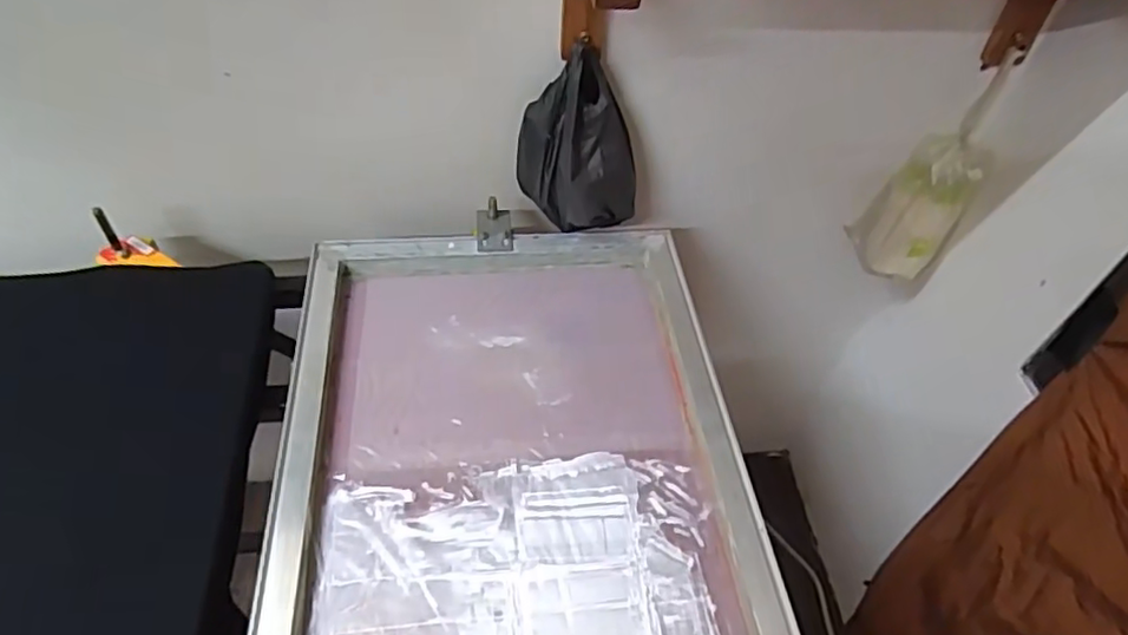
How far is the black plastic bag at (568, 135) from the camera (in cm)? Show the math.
Edges: (579, 40), (613, 225)
Actual size ≈ 23.6 cm
Apparent size = √((613 − 579)² + (225 − 40)²) = 188 px
Focal length ≈ 710 px
Depth = focal length × actual size / apparent size = 710 × 23.6 / 188 = 89.1 cm
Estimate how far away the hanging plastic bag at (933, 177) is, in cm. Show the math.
Edges: (1022, 51), (853, 245)
Actual size ≈ 37.8 cm
Apparent size = √((1022 − 853)² + (245 − 51)²) = 257 px
Depth = focal length × actual size / apparent size = 710 × 37.8 / 257 = 104.4 cm
